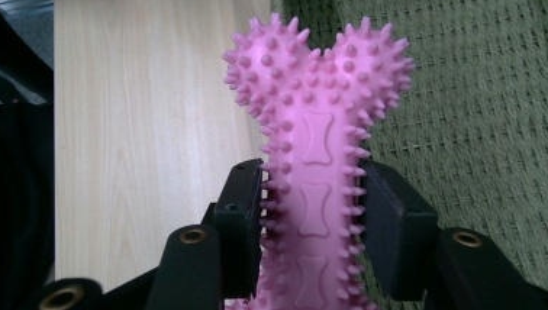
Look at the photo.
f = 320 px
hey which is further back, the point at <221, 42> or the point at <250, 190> point at <221, 42>
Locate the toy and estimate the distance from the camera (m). <319, 167>, 0.08 metres
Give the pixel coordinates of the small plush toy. not in this picture
